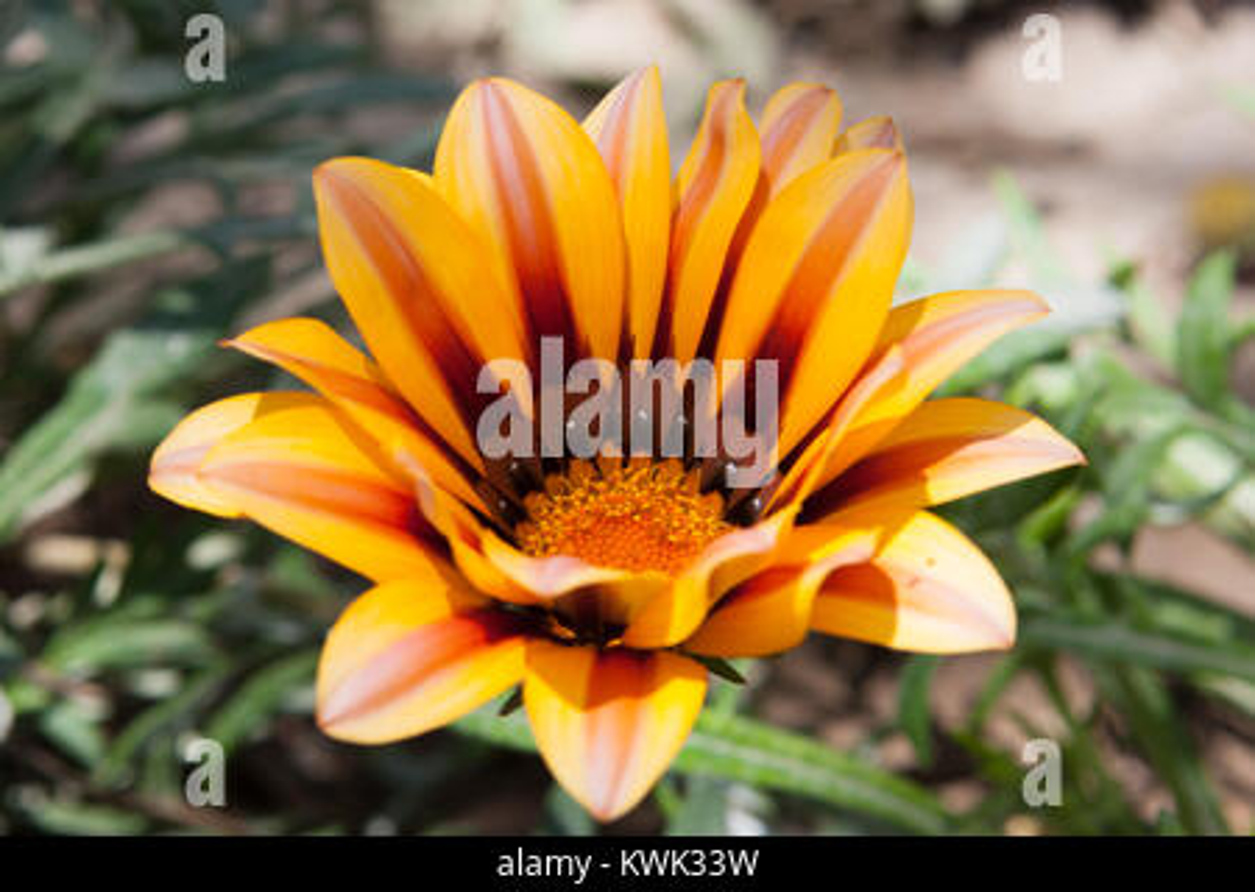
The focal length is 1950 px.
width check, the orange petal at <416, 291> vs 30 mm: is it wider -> No
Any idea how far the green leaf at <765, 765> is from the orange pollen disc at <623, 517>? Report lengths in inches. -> About 1.2 in
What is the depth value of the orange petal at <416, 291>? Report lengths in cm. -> About 16.2 cm
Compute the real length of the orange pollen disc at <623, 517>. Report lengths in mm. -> About 19 mm
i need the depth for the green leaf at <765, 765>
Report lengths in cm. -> About 19.2 cm
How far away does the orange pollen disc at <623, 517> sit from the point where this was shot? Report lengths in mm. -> About 182 mm
